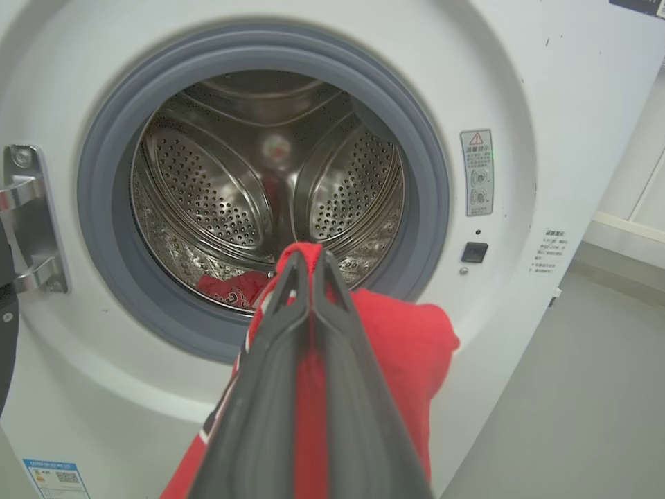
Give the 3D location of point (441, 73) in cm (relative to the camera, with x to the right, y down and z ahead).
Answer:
(8.6, -14.0, 26.9)

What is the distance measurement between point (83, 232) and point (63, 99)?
11.5 cm

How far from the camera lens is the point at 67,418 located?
38.6 centimetres

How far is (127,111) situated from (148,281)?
0.596 ft

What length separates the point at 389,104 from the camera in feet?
0.897

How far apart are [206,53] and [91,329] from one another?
303 mm

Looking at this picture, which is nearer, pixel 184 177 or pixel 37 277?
pixel 37 277

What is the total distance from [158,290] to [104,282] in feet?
0.189

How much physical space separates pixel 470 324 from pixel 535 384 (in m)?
0.645

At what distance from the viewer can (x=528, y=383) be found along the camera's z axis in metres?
0.865

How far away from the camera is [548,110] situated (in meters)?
0.275

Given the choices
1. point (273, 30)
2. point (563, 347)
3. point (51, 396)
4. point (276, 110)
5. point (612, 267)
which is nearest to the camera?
point (273, 30)

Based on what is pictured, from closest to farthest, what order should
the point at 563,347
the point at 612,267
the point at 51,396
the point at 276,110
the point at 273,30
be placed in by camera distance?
the point at 273,30
the point at 51,396
the point at 276,110
the point at 563,347
the point at 612,267

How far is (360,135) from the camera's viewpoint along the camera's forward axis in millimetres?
664

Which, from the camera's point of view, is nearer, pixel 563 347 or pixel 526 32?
pixel 526 32

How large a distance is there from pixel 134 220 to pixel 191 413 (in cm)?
23.9

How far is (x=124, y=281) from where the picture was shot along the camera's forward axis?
12.97 inches

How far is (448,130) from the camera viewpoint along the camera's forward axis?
293 millimetres

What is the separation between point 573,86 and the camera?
26.8cm

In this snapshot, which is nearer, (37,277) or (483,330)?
(37,277)

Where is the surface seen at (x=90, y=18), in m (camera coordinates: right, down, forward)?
(-0.173, -0.165, 0.226)

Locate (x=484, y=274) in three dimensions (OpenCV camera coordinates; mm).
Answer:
(160, 27, 368)

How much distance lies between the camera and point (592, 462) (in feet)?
2.284
